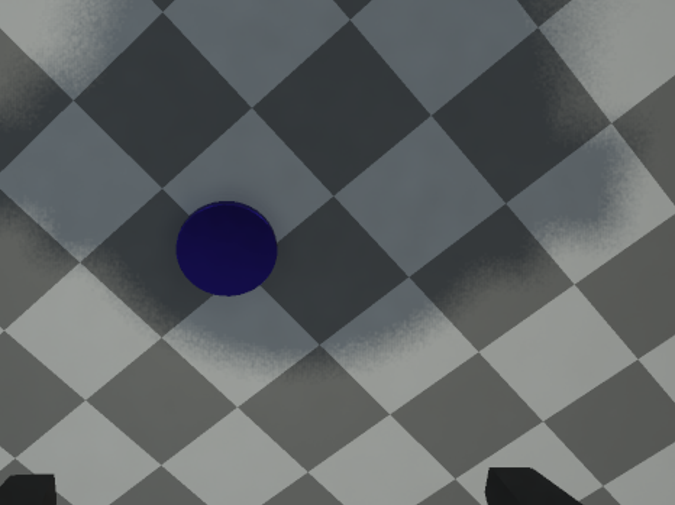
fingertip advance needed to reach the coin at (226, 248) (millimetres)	56
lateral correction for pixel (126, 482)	left
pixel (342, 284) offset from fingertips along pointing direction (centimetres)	6
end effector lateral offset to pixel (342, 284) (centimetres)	2 to the right
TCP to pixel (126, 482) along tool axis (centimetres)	6
